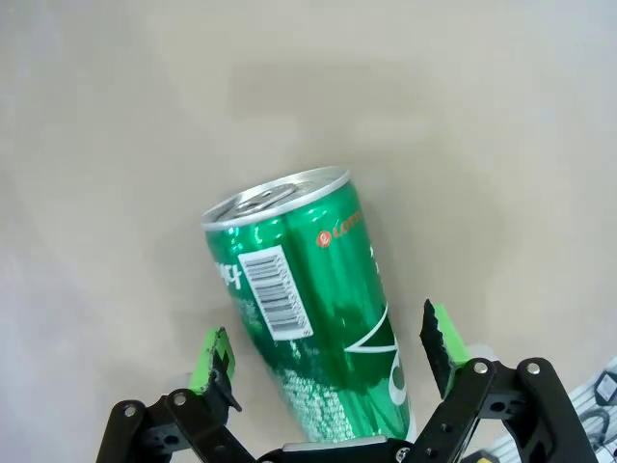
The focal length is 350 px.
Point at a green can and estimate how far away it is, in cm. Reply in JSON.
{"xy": [308, 318], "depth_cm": 10.5}
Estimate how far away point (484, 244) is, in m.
0.149
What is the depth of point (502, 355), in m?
0.171
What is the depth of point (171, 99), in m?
0.128
